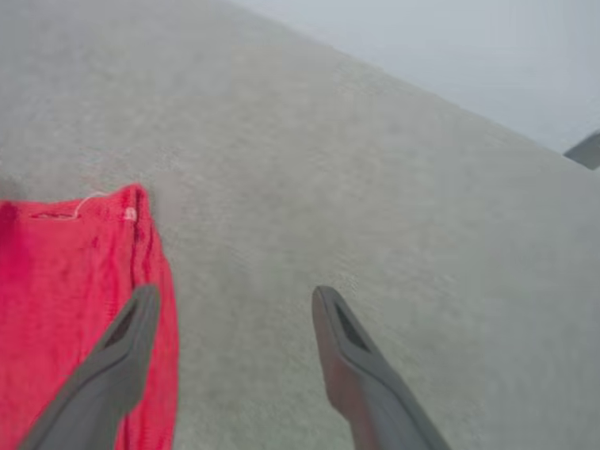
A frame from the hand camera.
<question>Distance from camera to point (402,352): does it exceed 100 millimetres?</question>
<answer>yes</answer>
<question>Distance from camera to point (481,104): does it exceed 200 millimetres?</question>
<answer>yes</answer>
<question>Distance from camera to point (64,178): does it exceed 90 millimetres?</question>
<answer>yes</answer>
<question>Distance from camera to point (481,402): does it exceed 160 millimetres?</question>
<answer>yes</answer>
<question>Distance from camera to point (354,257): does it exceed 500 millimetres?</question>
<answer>no</answer>
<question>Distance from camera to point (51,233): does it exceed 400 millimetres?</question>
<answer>no</answer>
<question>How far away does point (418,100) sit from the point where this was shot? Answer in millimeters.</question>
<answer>316 millimetres from the camera.</answer>
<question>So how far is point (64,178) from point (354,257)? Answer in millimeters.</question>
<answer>Roughly 176 millimetres.</answer>
